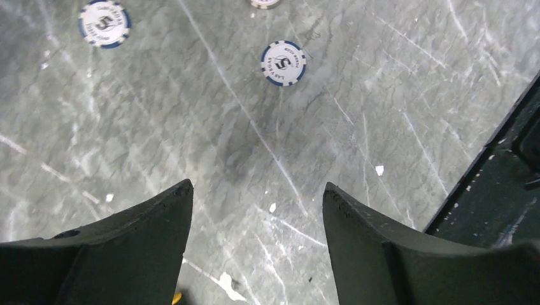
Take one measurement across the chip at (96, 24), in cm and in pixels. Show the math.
True size: about 4.3 cm
Endpoints: (78, 24), (130, 24)
Apparent size = 130 - 78 = 52 px
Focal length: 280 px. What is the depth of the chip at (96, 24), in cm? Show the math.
Distance from the camera = focal length * true size / apparent size = 280 * 4.3 / 52 = 23.2 cm
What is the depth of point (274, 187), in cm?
25.0
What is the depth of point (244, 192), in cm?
24.8
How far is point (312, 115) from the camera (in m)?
0.250
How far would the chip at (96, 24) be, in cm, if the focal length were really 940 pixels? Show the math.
Distance from the camera = focal length * true size / apparent size = 940 * 4.3 / 52 = 77.7 cm
